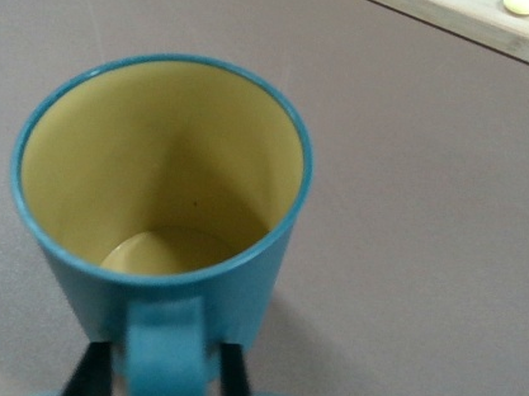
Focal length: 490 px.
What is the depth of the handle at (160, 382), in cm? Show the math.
Real span ≈ 1.8 cm
Edge pixels: (127, 385), (209, 379)
Span in the image = sqrt((209 - 127)^2 + (385 - 379)^2) = 82 px
Distance from the camera = focal length * real span / span in the image = 490 * 1.8 / 82 = 10.8 cm
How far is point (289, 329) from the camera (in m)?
0.203
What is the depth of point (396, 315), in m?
0.207
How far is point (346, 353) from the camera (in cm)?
19.7
